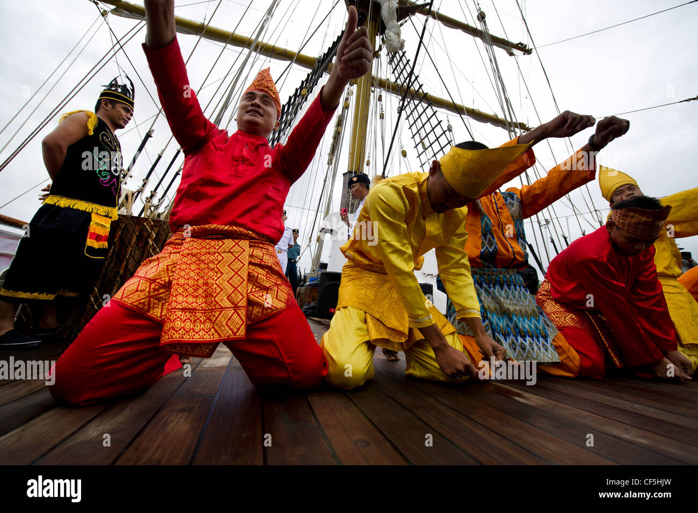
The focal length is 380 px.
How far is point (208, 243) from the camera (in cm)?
113.4
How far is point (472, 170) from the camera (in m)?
1.25
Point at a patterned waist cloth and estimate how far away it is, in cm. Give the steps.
Position in the image: (208, 287)
Edge pixels: (118, 301), (281, 269)
Size in pixels = √((281 - 118)² + (301 - 269)²) = 166 px
Real size ≈ 47.9 cm
Distance = focal length · real size / size in pixels = 380 · 47.9 / 166 = 109.7 cm
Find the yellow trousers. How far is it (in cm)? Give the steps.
Position in the image: (361, 351)
Edge pixels: (320, 344), (467, 376)
Size in pixels = √((467 - 320)² + (376 - 344)²) = 150 px
Real size ≈ 55.4 cm
Distance = focal length · real size / size in pixels = 380 · 55.4 / 150 = 140.3 cm
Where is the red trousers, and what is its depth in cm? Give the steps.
Position in the image: (143, 361)
Edge pixels: (55, 365), (319, 348)
Size in pixels = √((319 - 55)² + (365 - 348)²) = 265 px
Real size ≈ 74.9 cm
Distance = focal length · real size / size in pixels = 380 · 74.9 / 265 = 107.4 cm
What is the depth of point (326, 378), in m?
1.29
